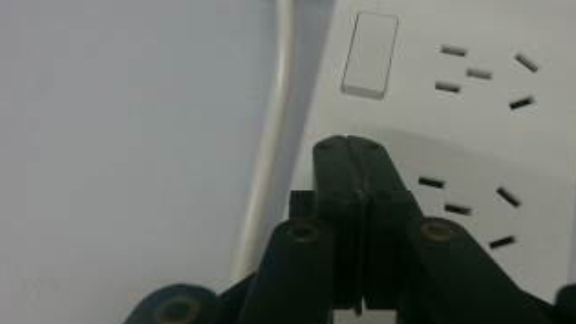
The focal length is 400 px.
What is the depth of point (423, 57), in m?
0.129
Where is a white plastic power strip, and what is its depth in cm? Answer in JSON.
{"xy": [452, 79], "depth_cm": 12.7}
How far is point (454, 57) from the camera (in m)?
0.128
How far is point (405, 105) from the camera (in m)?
0.127
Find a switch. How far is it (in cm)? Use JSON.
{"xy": [366, 77], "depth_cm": 12.8}
